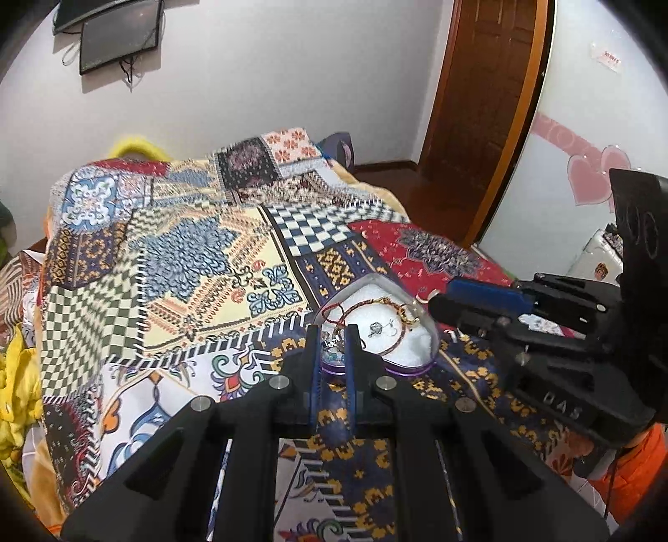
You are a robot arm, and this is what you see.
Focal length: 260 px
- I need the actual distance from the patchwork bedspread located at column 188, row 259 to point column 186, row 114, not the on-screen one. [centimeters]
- Approximately 115.6 centimeters.
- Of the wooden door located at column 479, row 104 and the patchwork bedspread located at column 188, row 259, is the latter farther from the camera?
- Nope.
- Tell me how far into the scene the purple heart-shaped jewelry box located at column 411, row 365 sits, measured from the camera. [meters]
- Approximately 0.167 meters.
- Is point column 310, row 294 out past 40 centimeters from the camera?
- Nope.
